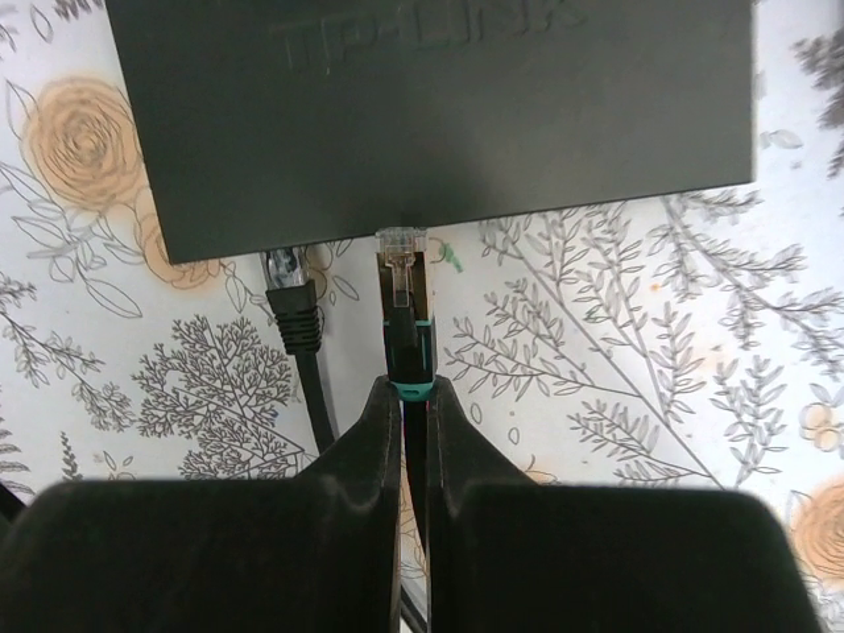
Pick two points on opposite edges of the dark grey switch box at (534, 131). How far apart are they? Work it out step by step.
Actual span ~ 15.8 cm
Edge pixels: (139, 131), (751, 131)
Apparent span = 751 - 139 = 612 px
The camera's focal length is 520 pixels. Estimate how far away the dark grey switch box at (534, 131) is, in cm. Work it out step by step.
Distance from the camera = focal length * actual span / apparent span = 520 * 15.8 / 612 = 13.4 cm
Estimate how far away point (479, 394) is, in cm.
17.5
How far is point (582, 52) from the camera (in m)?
0.13
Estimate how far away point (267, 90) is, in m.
0.13
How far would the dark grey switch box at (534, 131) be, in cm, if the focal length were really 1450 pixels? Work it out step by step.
Distance from the camera = focal length * actual span / apparent span = 1450 * 15.8 / 612 = 37.4 cm
